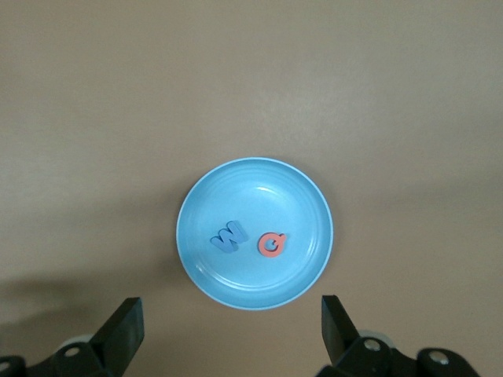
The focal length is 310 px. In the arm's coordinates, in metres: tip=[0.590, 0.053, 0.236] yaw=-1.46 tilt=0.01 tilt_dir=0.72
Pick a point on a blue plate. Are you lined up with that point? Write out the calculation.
Blue plate: at (259, 192)
Spot straight below the gripper: (243, 215)
Offset right in the picture ≈ 0.020 m
Offset up in the picture ≈ 0.030 m
Picture right, in the arm's axes = (cos(yaw), sin(yaw)) = (cos(-1.46), sin(-1.46)) = (0.111, -0.994)
Picture up, in the arm's axes = (-sin(yaw), cos(yaw)) = (0.994, 0.111)
Move = offset right × picture right + offset up × picture up = 0.020 × (0.111, -0.994) + 0.030 × (0.994, 0.111) = (0.032, -0.017) m
Goal = tip + move = (0.590, 0.053) + (0.032, -0.017) = (0.622, 0.036) m
Length of the move = √(0.032² + (-0.017)²) = 0.036 m
Lined up (within 0.02 m)? 0.036 ≥ 0.02, so no
